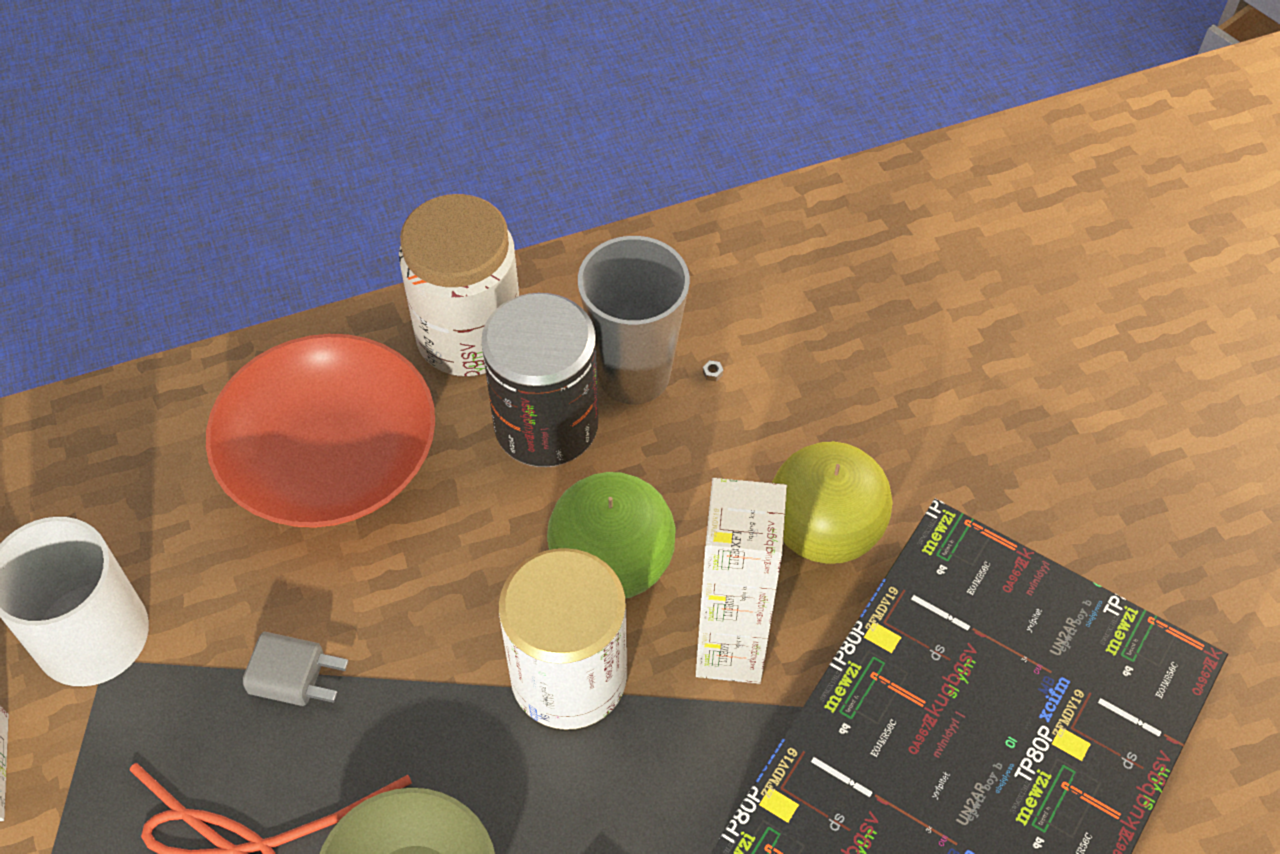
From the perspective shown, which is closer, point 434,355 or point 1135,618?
point 1135,618

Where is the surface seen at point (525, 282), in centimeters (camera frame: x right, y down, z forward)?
(-8.6, -10.9, 117.1)

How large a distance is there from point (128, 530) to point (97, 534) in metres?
0.106

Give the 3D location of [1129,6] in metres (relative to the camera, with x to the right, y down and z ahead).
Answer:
(0.722, -0.620, 2.292)

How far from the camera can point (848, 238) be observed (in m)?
1.194

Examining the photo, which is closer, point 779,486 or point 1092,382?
point 779,486

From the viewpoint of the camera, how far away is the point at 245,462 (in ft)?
3.511

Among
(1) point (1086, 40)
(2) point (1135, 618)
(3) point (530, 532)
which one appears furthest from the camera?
(1) point (1086, 40)

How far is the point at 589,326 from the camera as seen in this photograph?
3.327 feet

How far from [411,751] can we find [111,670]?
0.201 m

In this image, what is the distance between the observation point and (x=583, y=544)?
97.4cm

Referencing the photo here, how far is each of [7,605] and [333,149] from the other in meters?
1.279

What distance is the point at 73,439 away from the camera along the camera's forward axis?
3.595 feet

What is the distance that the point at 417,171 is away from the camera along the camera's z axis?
6.950ft

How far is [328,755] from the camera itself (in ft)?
3.183

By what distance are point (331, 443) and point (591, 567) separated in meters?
0.264

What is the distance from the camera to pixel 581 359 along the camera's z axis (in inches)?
39.39
